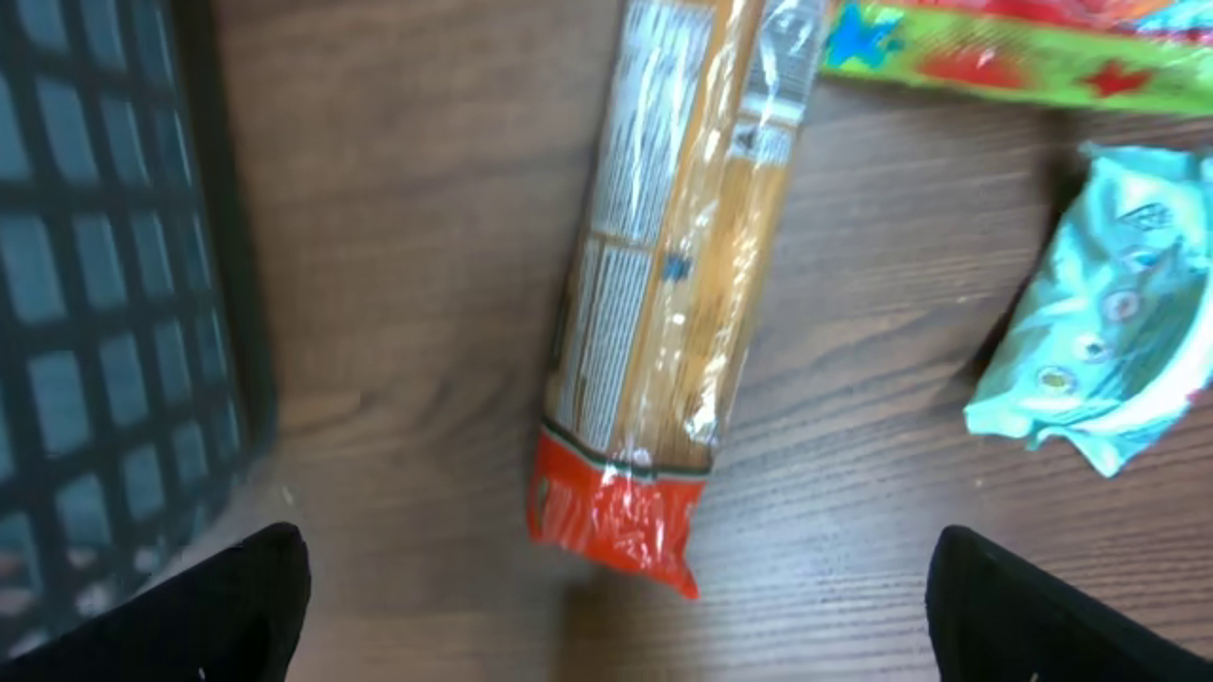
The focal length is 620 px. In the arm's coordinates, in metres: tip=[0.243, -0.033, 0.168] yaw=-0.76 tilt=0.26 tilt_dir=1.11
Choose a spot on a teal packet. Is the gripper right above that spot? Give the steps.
Teal packet: at (1111, 311)
Spot straight below the gripper: (634, 362)
Offset right in the picture ≈ 0.175 m
Offset up in the picture ≈ 0.020 m
Picture right, in the arm's axes = (cos(yaw), sin(yaw)) = (cos(-0.76), sin(-0.76)) = (0.725, -0.689)
Picture up, in the arm's axes = (-sin(yaw), cos(yaw)) = (0.689, 0.725)
Move = offset right * picture right + offset up * picture up = 0.175 * (0.725, -0.689) + 0.020 * (0.689, 0.725) = (0.141, -0.106) m
New position = tip + move = (0.243, -0.033) + (0.141, -0.106) = (0.384, -0.139) m
Distance to move = sqrt(0.141^2 + (-0.106)^2) = 0.176 m
Lined up (within 0.02 m)? 0.176 >= 0.02, so no
